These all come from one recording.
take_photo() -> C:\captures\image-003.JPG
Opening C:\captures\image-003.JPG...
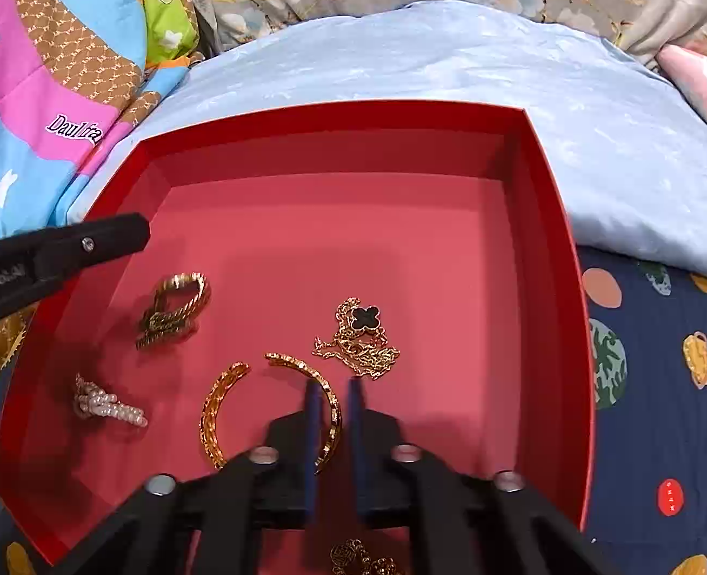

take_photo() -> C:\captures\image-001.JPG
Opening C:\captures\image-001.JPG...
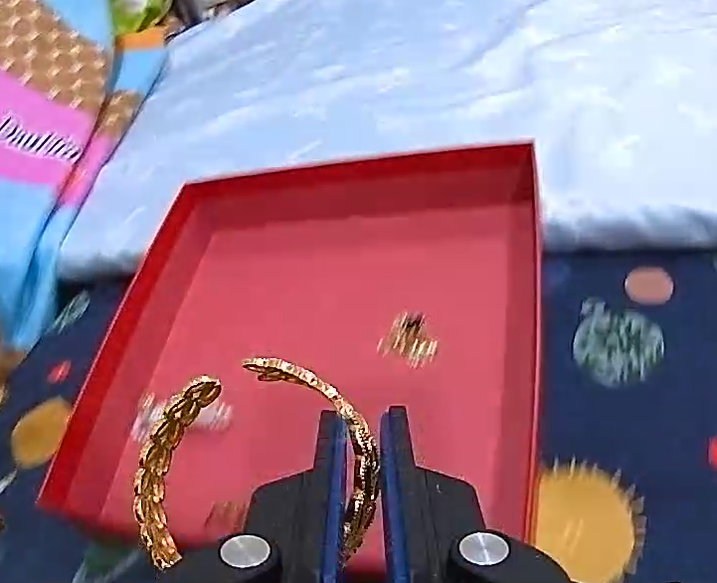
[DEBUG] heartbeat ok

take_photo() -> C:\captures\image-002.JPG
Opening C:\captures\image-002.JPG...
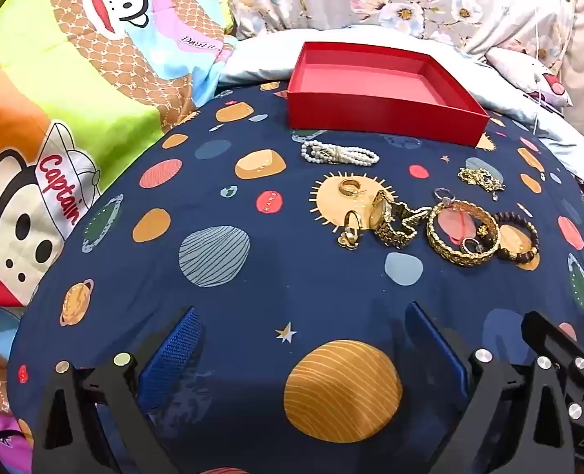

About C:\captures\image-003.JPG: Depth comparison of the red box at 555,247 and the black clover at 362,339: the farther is the black clover.
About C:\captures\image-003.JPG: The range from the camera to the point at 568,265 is 9.1 cm.
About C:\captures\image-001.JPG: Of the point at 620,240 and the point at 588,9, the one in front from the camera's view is the point at 620,240.
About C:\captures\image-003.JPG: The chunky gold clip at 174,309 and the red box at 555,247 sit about 17.7 cm from each other.
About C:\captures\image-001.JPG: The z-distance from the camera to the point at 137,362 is 35.9 cm.
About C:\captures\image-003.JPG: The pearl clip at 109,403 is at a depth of 12.5 cm.
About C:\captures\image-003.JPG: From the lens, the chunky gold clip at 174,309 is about 15.9 cm away.
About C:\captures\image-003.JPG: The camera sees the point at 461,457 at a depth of 10.6 cm.
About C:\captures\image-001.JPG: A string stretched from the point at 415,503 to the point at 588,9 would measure 69.8 cm.
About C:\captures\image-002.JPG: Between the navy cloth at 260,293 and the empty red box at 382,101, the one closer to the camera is the navy cloth.
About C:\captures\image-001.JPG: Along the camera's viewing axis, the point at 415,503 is 9.3 cm out.
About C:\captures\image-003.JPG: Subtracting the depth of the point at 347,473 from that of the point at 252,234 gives 6.9 cm.
